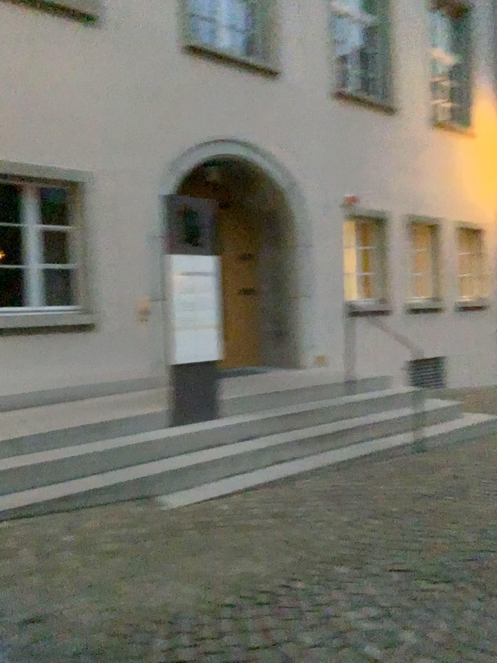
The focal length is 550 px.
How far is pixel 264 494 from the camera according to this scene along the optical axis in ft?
13.5

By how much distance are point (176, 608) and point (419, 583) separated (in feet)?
4.14

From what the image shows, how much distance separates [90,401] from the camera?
463cm

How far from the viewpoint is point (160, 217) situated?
192 inches

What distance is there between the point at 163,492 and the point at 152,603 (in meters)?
1.44

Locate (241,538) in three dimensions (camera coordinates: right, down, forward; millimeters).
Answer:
(-40, 1286, 3320)

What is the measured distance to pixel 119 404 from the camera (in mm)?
4656

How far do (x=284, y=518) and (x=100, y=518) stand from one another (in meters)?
1.19

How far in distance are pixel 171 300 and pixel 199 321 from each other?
0.36 metres

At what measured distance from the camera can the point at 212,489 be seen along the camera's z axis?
4117 millimetres

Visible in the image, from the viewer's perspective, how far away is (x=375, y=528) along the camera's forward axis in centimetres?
356

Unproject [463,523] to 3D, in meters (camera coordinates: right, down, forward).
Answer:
(1.45, 1.33, 3.71)

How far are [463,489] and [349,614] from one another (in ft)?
7.27

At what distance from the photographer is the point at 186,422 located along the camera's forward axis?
4898 millimetres

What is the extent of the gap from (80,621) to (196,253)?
3.22 meters

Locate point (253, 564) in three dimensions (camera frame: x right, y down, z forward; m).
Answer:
(0.03, 1.30, 2.99)

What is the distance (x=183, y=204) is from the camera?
491 centimetres

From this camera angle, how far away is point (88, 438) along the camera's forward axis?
433cm
